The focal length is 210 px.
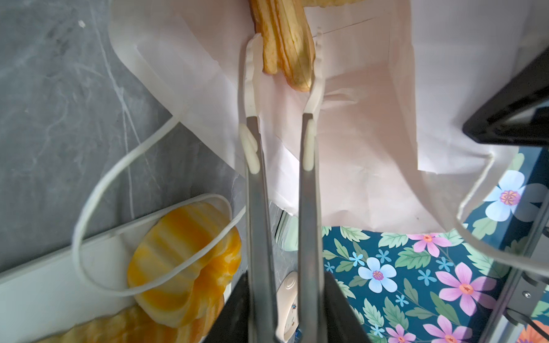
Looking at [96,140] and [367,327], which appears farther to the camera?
[367,327]

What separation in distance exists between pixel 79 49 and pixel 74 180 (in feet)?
0.237

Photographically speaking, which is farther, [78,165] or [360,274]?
[360,274]

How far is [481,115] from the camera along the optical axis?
102 mm

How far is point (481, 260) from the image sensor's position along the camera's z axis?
38.4 centimetres

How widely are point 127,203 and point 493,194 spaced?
0.543m

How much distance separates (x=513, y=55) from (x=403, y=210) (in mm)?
113

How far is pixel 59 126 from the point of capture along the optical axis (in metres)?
0.123

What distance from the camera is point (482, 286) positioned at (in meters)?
0.392

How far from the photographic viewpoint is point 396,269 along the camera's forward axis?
47.6cm

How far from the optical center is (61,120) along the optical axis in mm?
123

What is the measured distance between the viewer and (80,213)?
0.461 feet

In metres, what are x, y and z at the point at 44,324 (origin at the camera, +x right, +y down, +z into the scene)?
(-0.139, 0.086, 0.137)

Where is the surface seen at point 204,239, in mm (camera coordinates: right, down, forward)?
(-54, 49, 165)

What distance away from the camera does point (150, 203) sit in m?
0.176

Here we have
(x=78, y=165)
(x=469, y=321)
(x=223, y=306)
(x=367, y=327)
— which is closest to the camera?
(x=223, y=306)

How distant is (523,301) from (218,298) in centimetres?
49.6

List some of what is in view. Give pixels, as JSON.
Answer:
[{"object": "paper bag", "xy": [359, 114]}]
